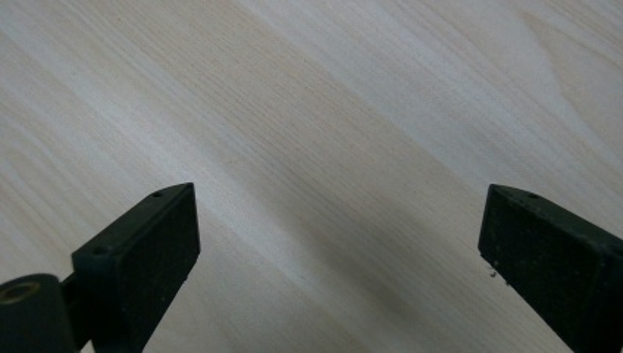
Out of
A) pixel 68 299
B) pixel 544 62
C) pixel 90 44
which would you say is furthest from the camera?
pixel 90 44

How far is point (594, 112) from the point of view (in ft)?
0.421

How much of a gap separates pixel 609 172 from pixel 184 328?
0.634 feet

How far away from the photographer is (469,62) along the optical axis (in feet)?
0.437

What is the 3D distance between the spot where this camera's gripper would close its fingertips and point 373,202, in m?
0.032

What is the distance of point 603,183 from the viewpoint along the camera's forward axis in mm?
128

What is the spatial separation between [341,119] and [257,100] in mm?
38

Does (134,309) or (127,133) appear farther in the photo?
(127,133)

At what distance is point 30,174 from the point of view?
15.5 cm

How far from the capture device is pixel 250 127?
143 millimetres

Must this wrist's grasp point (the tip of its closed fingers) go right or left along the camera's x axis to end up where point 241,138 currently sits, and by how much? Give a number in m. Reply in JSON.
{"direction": "left", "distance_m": 0.040}

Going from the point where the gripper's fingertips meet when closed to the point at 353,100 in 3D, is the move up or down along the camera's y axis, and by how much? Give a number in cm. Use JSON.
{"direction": "up", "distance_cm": 3.9}

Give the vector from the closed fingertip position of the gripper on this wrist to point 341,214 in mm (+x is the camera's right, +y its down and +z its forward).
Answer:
(4, 10, 27)

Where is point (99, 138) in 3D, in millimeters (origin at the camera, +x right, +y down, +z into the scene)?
(-101, -18, 151)

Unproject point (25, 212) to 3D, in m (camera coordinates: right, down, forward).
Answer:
(-0.140, 0.018, 0.155)

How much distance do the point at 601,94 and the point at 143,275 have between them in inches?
6.79

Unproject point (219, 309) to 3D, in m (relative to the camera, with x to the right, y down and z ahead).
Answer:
(-0.042, 0.061, 0.145)

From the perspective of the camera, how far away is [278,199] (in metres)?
0.142

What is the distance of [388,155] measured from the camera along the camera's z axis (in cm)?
13.7

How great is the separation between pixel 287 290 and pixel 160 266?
0.259ft

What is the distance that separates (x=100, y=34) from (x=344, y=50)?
0.382 feet

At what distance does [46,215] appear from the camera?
0.154 m

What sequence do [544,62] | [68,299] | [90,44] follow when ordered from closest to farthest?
[68,299] < [544,62] < [90,44]

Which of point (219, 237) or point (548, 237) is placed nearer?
point (548, 237)

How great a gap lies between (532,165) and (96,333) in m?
0.154

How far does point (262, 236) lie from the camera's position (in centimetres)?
14.3
